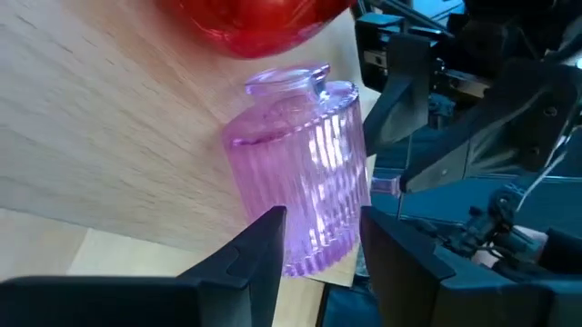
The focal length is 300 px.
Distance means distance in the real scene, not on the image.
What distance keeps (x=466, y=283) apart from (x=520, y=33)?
0.515 ft

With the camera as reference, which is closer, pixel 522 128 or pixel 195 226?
pixel 195 226

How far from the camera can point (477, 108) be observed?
137 millimetres

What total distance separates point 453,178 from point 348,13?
0.480ft

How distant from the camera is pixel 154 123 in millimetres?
90

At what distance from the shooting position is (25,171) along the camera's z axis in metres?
0.064

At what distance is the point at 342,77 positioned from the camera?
0.705 ft

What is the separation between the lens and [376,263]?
88 millimetres

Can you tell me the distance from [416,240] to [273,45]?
7.4 cm

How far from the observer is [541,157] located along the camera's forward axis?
14.1cm

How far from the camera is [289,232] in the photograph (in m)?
0.116

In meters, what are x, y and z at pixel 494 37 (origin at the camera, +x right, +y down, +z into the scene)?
(0.105, -0.067, 0.152)

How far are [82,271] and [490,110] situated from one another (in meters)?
0.269

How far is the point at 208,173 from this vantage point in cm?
11.0

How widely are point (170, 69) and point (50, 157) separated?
42 mm

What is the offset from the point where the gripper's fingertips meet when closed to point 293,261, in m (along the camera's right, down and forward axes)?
(-0.010, 0.019, 0.009)

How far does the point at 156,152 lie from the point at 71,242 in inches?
6.44

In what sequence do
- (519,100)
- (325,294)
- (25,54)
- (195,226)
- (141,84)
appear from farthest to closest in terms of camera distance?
(325,294), (519,100), (195,226), (141,84), (25,54)

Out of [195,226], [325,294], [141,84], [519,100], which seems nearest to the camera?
[141,84]

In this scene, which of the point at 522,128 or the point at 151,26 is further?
the point at 522,128

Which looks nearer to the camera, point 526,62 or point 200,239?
point 200,239

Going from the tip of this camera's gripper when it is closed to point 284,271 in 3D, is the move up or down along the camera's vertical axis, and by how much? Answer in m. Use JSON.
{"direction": "down", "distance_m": 0.023}

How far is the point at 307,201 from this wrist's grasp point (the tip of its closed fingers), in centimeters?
0.9

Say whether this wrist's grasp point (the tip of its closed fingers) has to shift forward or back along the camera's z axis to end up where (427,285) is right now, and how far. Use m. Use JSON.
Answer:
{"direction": "back", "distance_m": 0.048}

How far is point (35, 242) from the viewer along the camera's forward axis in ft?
0.597

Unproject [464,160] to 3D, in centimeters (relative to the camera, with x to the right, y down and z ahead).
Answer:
(8.0, -0.3, 13.7)

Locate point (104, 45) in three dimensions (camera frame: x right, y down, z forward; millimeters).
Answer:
(-50, -32, 76)
